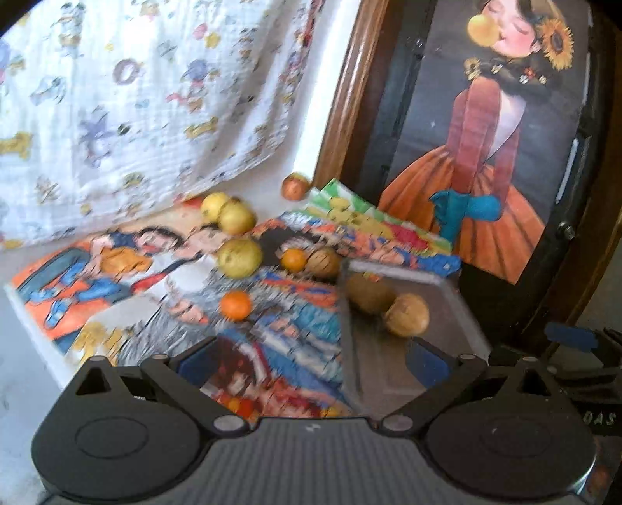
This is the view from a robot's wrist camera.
What depth would a depth sensor at the camera report for point x=411, y=298 in cm? Tell me briefly.

Close to 32.5 centimetres.

What's the range from the camera to point x=179, y=298 in cm? Tell me briefly.

Somewhere near 29.0 centimetres.

How far is point x=79, y=217 from where the picture was taken in cm? Answer in a sentence.

Point x=79, y=217 sits about 26.2 centimetres away.

Estimate the camera's range to point x=499, y=322. (in cm) Answer in a sentence.

I'd say 93.8 centimetres.

Point x=410, y=252: less than 30 centimetres from camera?

no

